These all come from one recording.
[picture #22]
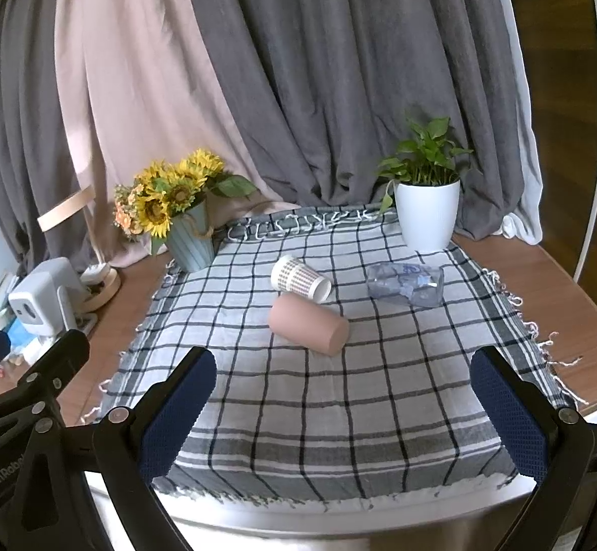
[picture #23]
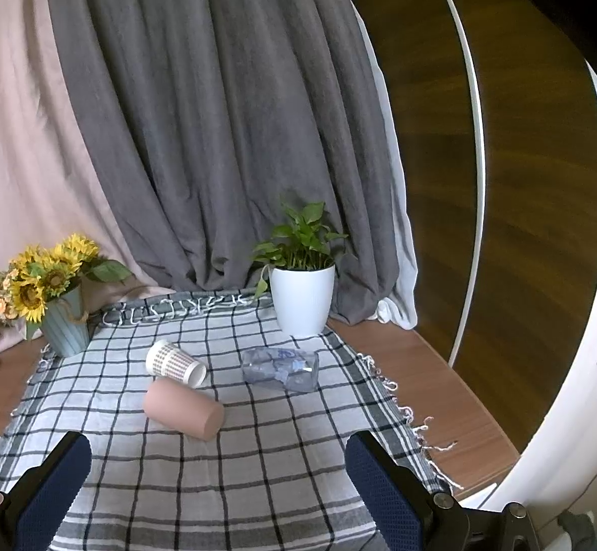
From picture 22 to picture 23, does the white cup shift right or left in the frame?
left

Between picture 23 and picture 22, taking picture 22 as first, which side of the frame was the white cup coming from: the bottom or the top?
the top

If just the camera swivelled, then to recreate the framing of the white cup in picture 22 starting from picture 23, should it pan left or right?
left

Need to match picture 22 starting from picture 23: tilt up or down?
down

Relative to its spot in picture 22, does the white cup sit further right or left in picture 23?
left

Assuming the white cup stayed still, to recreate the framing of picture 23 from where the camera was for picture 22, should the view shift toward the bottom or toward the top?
toward the top

